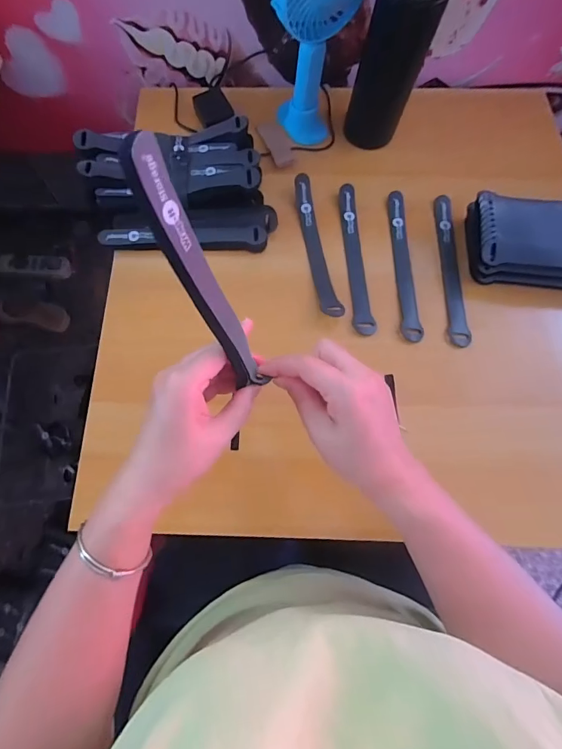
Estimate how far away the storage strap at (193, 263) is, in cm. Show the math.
Endpoints: (131, 134), (248, 386)
Real size ≈ 17.8 cm
Apparent size = sqrt((248 - 131)^2 + (386 - 134)^2) = 278 px
Focal length ≈ 400 px
Depth = focal length * real size / apparent size = 400 * 17.8 / 278 = 25.6 cm
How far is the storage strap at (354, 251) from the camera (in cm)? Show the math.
Endpoints: (342, 185), (366, 336)
Real size ≈ 18.2 cm
Apparent size = sqrt((366 - 342)^2 + (336 - 185)^2) = 153 px
Depth = focal length * real size / apparent size = 400 * 18.2 / 153 = 47.6 cm
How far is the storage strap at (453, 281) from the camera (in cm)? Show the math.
Endpoints: (443, 195), (460, 348)
Real size ≈ 18.2 cm
Apparent size = sqrt((460 - 443)^2 + (348 - 195)^2) = 154 px
Depth = focal length * real size / apparent size = 400 * 18.2 / 154 = 47.3 cm
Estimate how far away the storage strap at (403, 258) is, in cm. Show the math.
Endpoints: (391, 193), (414, 343)
Real size ≈ 18.0 cm
Apparent size = sqrt((414 - 391)^2 + (343 - 193)^2) = 152 px
Depth = focal length * real size / apparent size = 400 * 18.0 / 152 = 47.4 cm
